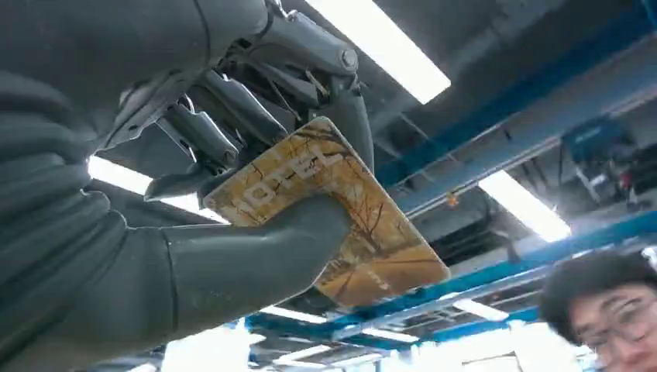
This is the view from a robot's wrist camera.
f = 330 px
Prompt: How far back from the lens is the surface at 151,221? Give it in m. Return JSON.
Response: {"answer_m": 2.811}

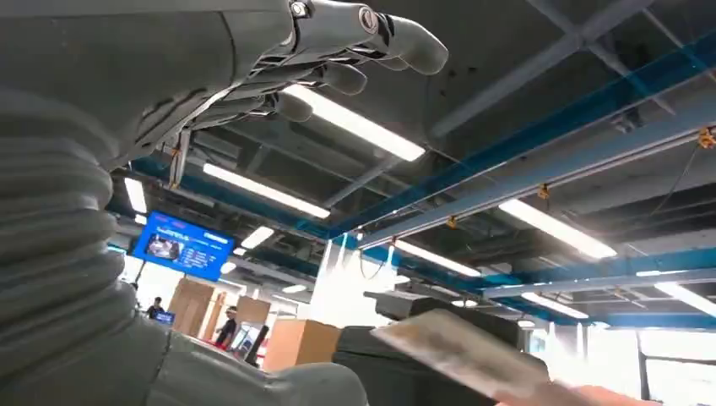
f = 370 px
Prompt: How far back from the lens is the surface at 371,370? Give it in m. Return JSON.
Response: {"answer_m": 0.462}

